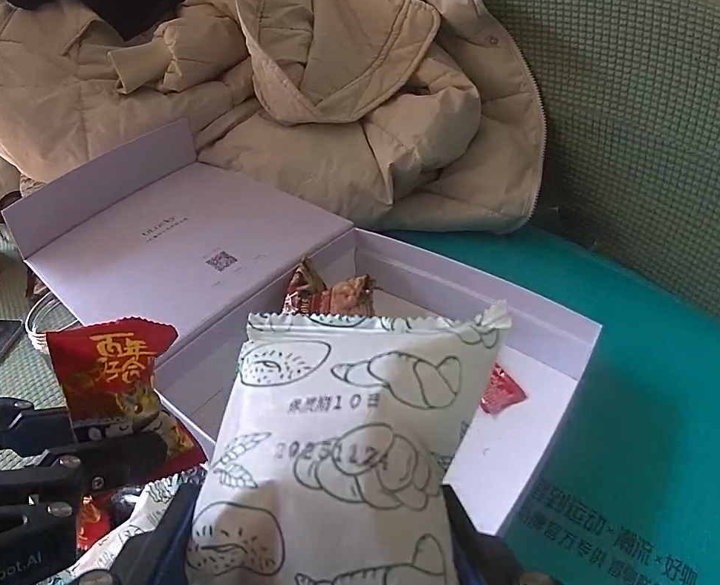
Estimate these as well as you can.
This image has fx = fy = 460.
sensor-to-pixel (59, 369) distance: 13.7 centimeters.
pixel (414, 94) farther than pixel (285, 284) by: 13.0 centimeters.
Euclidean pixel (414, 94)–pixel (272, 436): 46.5 centimeters.
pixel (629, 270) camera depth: 43.2 centimeters.
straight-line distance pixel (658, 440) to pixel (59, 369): 36.4 centimeters.
